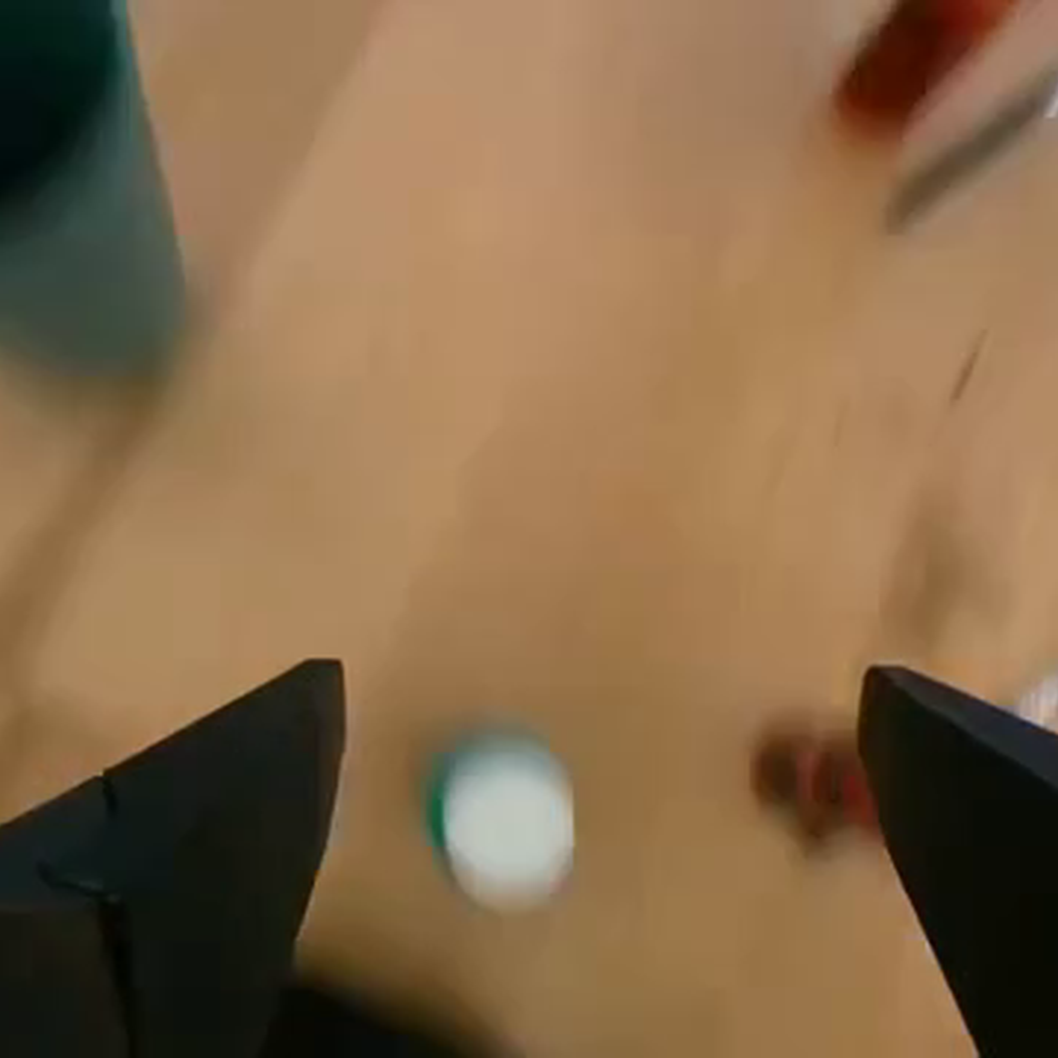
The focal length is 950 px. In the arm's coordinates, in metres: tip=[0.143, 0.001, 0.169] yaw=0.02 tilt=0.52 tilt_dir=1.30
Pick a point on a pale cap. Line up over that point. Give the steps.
Pale cap: pixel (504, 818)
Going straight down, the gripper lands at: (449, 687)
Offset right in the image ≈ 0.002 m
Offset up in the image ≈ -0.025 m
Image right, in the arm's axes = (cos(yaw), sin(yaw)) = (cos(0.02), sin(0.02)) = (1.000, 0.020)
Image up, in the arm's axes = (-sin(yaw), cos(yaw)) = (-0.020, 1.000)
Move = offset right × image right + offset up × image up = 0.002 × (1.000, 0.020) + (-0.025) × (-0.020, 1.000) = (0.003, -0.025) m
Goal = tip + move = (0.143, 0.001) + (0.003, -0.025) = (0.146, -0.024) m
Length of the move = √(0.003² + (-0.025)²) = 0.025 m
Already lined up (within 0.02 m)? 0.025 ≥ 0.02, so no
